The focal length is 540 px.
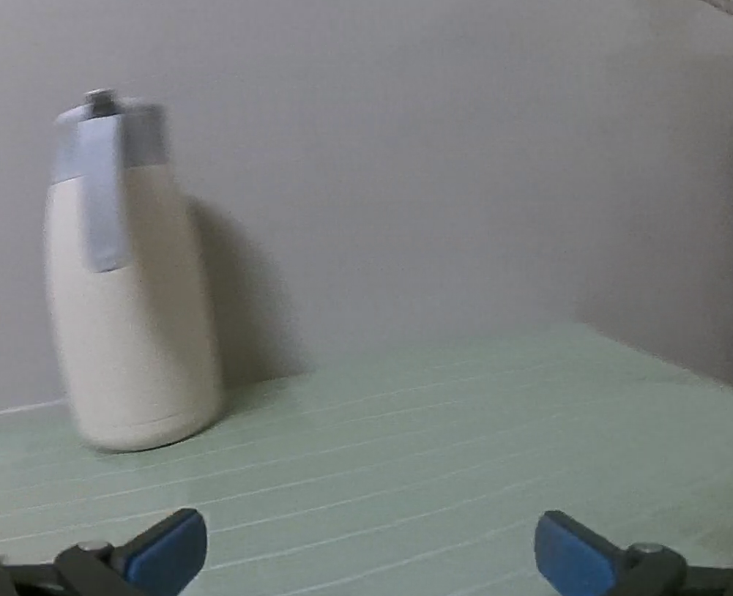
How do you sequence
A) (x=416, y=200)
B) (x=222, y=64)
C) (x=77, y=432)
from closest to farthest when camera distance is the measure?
(x=77, y=432), (x=222, y=64), (x=416, y=200)

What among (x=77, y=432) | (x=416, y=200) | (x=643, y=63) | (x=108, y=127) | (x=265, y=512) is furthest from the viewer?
(x=643, y=63)

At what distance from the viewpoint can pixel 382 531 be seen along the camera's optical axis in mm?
268

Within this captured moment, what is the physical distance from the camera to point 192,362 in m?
0.413

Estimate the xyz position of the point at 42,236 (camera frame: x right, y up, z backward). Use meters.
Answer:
(-0.314, 0.071, -0.466)

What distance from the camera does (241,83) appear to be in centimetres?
51.2

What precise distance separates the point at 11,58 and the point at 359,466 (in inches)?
20.37

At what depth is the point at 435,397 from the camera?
0.462 meters

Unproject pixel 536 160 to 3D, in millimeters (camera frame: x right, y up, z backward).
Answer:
(202, 170, -625)

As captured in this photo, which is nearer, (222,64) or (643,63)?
(222,64)

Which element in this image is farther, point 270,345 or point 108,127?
point 270,345

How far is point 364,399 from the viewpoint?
0.469 m

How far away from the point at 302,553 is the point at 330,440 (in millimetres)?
138

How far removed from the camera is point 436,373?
0.524m

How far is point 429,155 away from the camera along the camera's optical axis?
0.581 m

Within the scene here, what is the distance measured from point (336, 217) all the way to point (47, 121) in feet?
1.035

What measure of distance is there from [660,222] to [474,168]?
317 mm

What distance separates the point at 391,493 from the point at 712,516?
0.620 ft

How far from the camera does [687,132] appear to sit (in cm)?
70.9

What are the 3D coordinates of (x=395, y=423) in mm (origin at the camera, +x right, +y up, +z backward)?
(22, -95, -409)

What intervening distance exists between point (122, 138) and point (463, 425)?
0.332 metres

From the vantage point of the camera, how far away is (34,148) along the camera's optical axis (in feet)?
1.489
